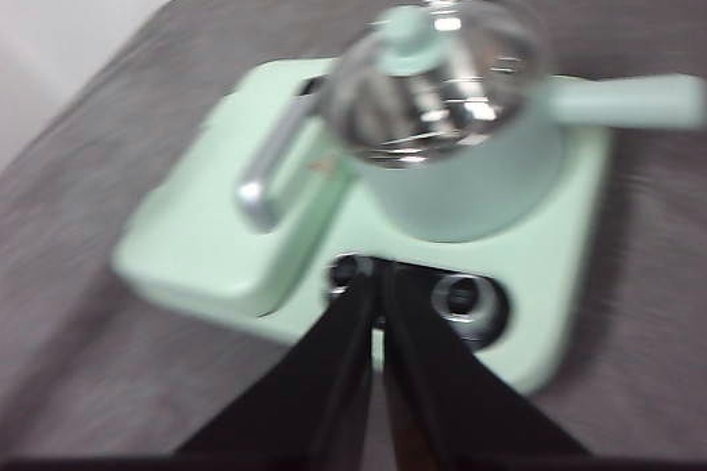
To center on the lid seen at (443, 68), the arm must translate right.
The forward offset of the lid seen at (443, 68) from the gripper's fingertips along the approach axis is 27.4 cm.
